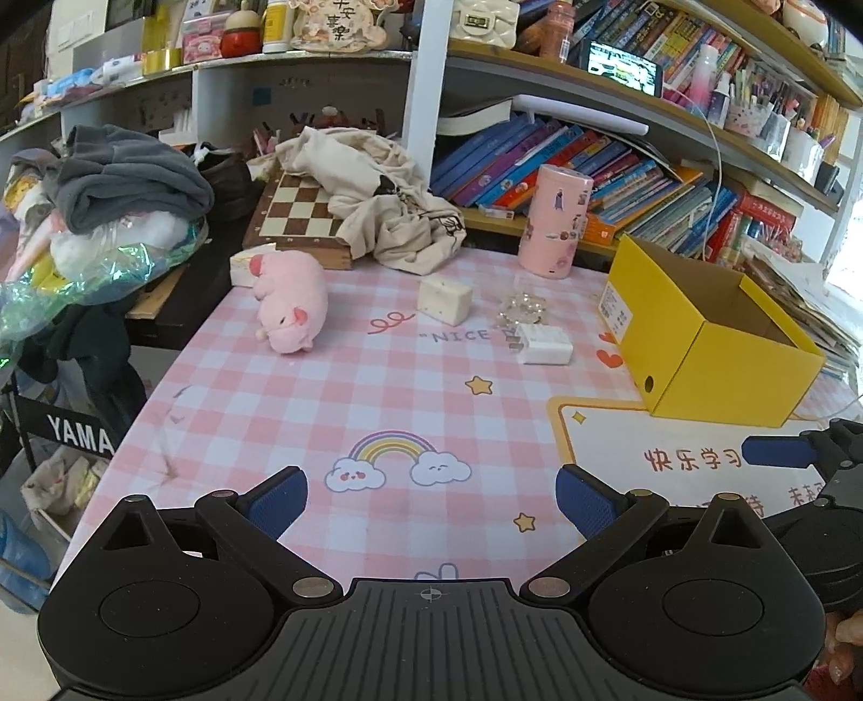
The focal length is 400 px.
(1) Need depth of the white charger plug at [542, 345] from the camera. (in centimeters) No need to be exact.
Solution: Approximately 40 centimeters.
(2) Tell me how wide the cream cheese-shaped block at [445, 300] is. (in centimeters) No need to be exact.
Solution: 6 centimeters, roughly.
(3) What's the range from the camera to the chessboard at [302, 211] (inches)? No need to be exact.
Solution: Roughly 19 inches from the viewpoint.
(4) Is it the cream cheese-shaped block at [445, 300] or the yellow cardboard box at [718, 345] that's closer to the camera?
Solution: the yellow cardboard box
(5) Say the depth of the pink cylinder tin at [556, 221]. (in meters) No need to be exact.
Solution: That's 0.53 meters.
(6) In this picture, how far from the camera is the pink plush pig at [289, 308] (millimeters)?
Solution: About 341 millimeters.
